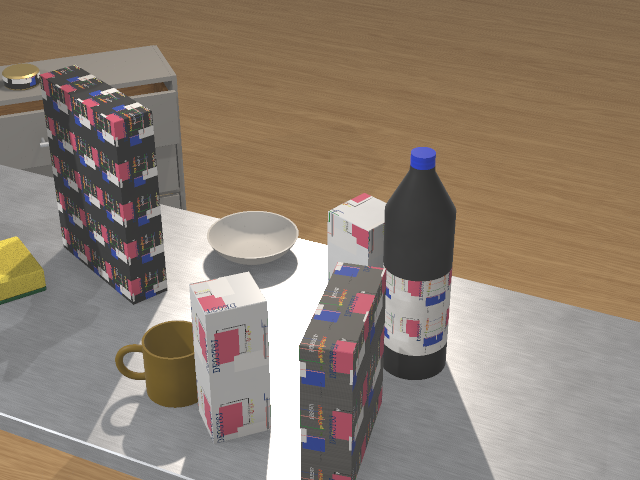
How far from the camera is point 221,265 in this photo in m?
1.708

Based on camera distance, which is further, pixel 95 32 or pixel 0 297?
pixel 95 32

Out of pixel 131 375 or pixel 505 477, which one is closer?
pixel 505 477

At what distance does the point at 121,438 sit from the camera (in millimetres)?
1376

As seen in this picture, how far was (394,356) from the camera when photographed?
146.3 cm

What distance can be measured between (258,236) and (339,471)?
0.572 metres

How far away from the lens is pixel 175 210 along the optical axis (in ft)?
6.072

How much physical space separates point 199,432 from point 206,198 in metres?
2.379

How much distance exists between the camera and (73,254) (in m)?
1.732

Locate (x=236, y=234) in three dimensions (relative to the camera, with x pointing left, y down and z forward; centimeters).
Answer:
(13.1, -0.9, 176.7)

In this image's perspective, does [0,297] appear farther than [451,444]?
Yes

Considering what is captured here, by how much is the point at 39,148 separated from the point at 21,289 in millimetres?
1014

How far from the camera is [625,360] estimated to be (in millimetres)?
1507

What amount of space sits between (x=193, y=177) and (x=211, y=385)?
257.5 centimetres

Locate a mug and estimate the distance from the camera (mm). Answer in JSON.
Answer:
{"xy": [165, 373], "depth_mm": 1398}

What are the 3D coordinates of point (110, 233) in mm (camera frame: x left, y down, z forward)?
(297, -9, 1596)

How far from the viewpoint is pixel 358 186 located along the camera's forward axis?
12.439ft

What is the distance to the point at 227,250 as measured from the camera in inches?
68.30
